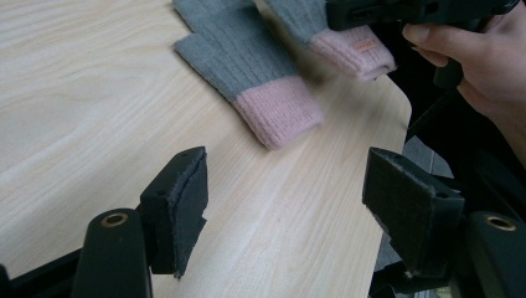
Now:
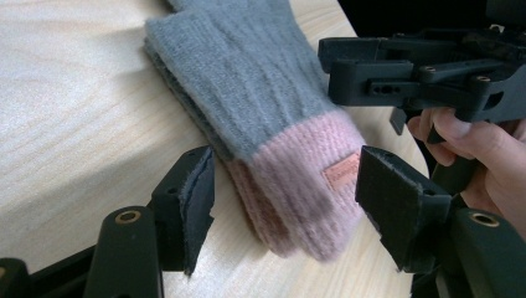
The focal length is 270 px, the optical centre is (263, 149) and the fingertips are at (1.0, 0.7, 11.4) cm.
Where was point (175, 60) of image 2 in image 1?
[193, 62]
